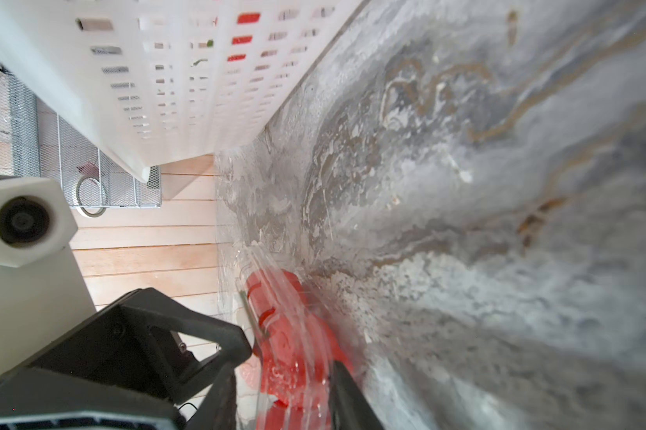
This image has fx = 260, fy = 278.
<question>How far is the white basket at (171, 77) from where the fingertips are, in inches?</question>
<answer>Distance is 4.7 inches.</answer>
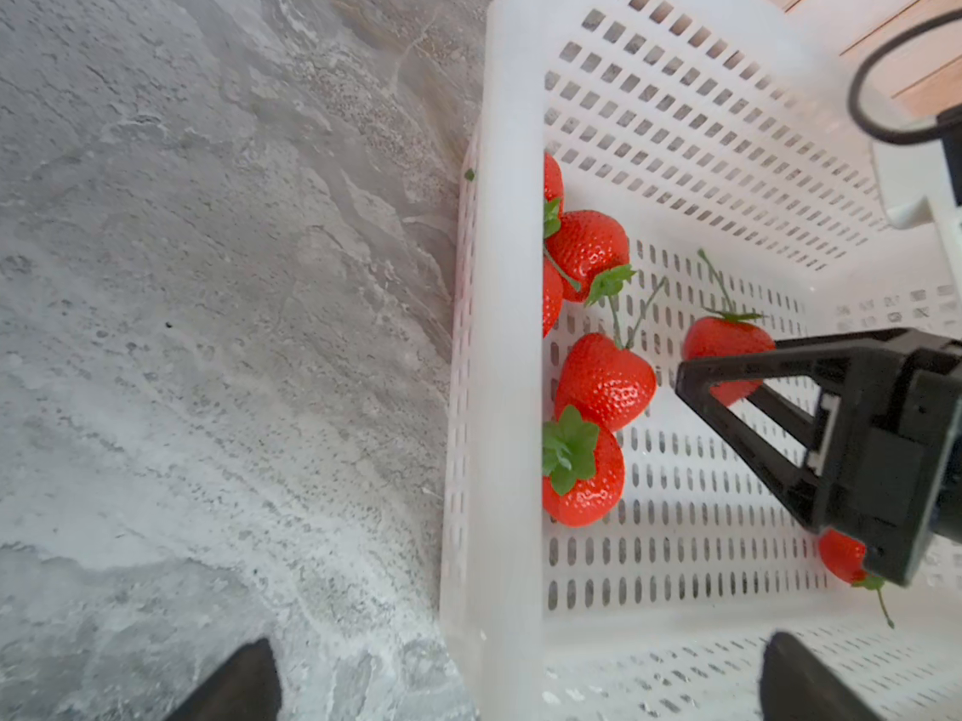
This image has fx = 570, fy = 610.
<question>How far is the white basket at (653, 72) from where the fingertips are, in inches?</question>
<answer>Distance is 8.2 inches.</answer>
